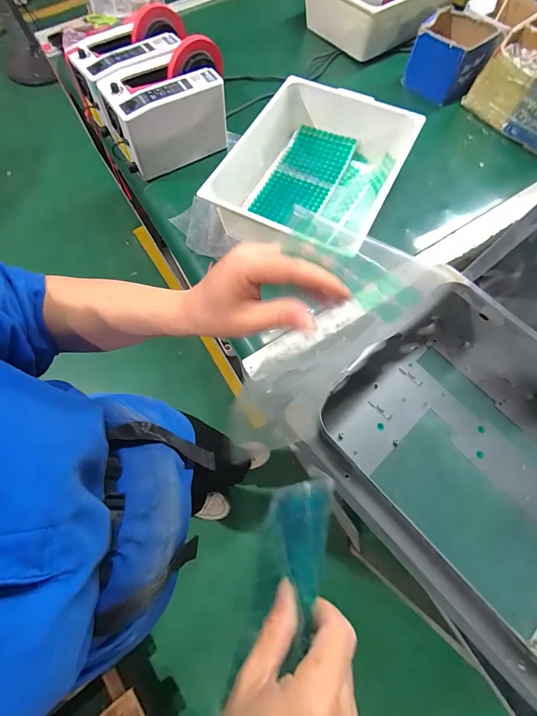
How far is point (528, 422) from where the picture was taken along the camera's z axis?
55.7cm

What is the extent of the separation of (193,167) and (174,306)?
60.8 centimetres

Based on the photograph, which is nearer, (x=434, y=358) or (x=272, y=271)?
(x=272, y=271)

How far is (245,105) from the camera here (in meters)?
0.748

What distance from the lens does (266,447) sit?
1211 millimetres

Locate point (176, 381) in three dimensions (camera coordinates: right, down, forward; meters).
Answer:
(-0.429, 0.095, 1.560)

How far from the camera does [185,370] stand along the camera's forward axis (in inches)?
60.63

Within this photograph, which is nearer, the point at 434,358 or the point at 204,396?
the point at 434,358

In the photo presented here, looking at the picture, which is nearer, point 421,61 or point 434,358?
point 434,358

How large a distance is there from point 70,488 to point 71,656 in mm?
96

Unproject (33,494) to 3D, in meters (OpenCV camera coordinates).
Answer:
(-0.149, 0.084, 0.218)

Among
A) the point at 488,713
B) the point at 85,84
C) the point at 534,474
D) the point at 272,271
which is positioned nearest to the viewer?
the point at 272,271

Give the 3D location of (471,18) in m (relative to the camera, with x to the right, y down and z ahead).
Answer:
(0.455, -0.766, 0.689)

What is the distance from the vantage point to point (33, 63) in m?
1.720

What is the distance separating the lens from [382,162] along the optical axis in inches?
26.42

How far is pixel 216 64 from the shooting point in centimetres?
58.9

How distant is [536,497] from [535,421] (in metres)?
0.111

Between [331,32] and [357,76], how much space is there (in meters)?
0.203

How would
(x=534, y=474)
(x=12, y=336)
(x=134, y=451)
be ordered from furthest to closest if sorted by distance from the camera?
(x=534, y=474), (x=134, y=451), (x=12, y=336)

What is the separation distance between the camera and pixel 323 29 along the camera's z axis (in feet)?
2.847

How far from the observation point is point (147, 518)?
1.295 feet

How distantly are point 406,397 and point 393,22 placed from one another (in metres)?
0.921

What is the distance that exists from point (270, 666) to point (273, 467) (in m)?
1.023
